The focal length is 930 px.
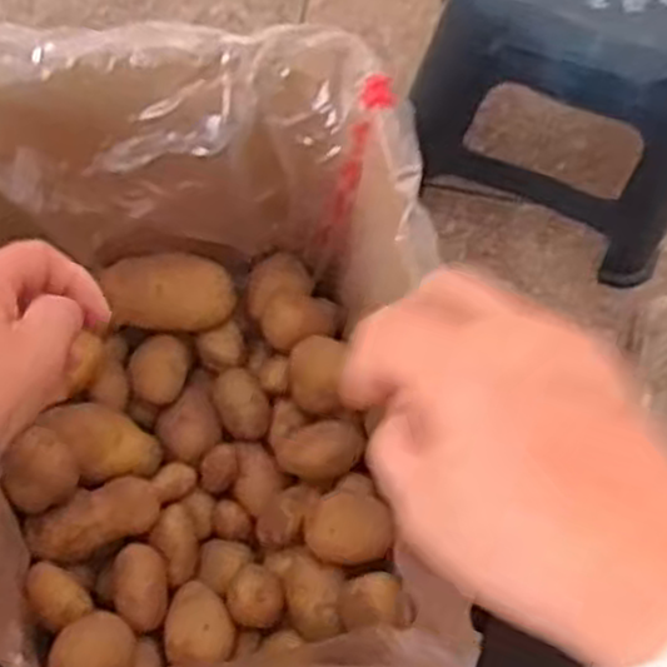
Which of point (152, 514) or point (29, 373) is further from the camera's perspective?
point (152, 514)

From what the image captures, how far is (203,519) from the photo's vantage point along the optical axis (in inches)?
30.31

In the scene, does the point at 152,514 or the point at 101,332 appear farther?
the point at 101,332

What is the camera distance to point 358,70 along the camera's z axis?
612mm

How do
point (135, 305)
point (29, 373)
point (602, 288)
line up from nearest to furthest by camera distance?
1. point (29, 373)
2. point (135, 305)
3. point (602, 288)

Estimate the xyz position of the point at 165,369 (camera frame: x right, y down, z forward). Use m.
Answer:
(-0.142, 0.032, 0.787)

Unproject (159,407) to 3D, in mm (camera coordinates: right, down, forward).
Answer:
(-152, 65, 807)

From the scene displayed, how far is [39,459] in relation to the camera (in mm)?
676

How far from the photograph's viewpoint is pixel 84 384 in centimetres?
74.9

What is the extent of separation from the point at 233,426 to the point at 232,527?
0.284ft

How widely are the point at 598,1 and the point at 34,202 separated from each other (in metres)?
0.447

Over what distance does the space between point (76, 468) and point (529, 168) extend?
1.860ft

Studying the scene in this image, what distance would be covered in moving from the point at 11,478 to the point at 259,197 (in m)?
0.286

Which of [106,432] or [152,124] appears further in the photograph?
[106,432]

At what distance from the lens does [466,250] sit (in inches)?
36.94

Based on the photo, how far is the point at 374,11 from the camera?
1031mm

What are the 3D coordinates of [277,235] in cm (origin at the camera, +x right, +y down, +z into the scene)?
(-4.7, -7.9, 79.0)

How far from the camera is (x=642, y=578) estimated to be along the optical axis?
0.774ft

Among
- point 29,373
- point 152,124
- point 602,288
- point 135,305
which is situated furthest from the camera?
point 602,288

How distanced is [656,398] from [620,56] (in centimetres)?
28.5

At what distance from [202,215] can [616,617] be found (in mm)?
544

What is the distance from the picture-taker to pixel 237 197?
726mm

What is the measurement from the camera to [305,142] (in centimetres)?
64.1
